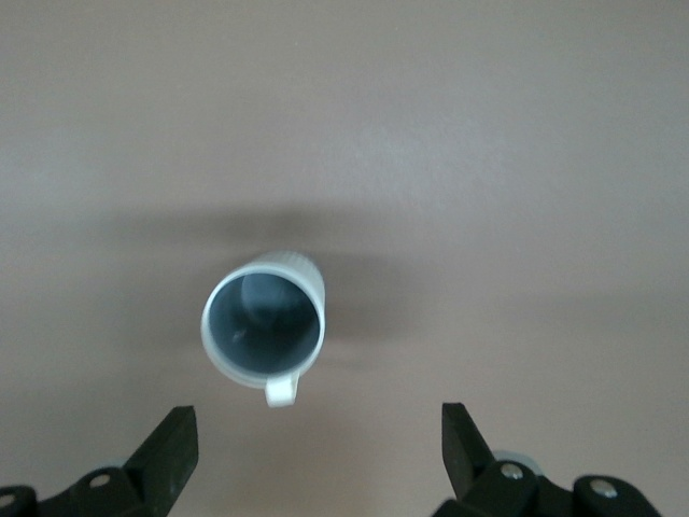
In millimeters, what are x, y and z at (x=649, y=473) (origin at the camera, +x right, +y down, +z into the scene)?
(295, 208, 404)

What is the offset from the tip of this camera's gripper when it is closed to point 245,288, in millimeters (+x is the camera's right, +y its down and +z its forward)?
(-79, -35, 206)

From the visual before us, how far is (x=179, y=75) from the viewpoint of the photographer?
0.339 m

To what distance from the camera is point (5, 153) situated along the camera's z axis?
0.348 metres

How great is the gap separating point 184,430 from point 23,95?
1.151 feet

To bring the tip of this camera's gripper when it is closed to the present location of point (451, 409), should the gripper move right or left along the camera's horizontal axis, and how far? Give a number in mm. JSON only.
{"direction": "right", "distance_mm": 46}

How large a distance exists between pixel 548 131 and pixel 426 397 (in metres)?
0.258

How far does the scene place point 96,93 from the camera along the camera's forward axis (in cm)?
34.1

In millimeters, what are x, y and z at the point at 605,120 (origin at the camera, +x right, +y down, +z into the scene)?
(217, -118, 347)

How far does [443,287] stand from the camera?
1.218 feet

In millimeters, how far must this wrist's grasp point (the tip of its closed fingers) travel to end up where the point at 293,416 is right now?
248

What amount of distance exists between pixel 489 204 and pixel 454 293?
84mm

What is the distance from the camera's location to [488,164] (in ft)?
1.157

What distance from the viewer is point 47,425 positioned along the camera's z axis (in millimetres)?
392

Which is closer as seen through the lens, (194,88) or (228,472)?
(194,88)

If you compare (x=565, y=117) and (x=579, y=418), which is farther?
(x=579, y=418)

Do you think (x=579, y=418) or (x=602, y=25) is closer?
(x=602, y=25)

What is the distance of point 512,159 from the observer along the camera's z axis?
1.155ft

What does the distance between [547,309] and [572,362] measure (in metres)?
0.058

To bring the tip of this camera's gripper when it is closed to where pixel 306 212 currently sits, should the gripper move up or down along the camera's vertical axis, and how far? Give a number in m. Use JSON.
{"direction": "up", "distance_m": 0.101}

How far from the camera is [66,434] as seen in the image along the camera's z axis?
39.4cm

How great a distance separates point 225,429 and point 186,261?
0.164 meters

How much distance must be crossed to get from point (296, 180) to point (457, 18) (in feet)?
0.602

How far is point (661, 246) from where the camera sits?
365 mm

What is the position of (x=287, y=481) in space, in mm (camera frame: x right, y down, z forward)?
(-58, 216, 404)
